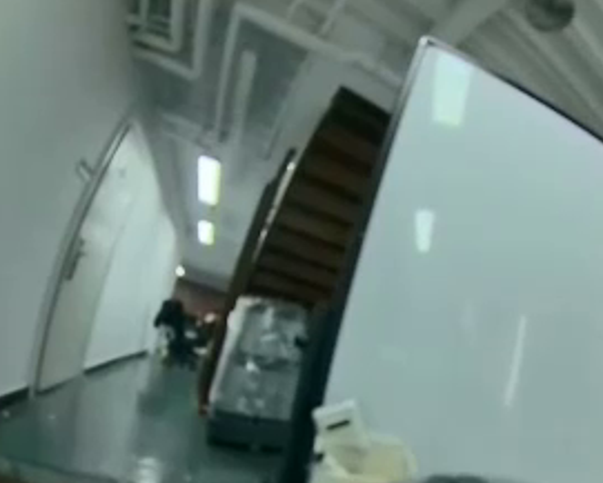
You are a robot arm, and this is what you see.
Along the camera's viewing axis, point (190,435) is 93.9 in out.
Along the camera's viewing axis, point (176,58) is 92.3 in out.
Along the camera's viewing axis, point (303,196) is 116.9 in out.
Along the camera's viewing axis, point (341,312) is 18.9 in out.
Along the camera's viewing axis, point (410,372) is 17.8 in out.
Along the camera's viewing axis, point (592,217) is 21.2 in out.
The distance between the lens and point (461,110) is 23.7 in.
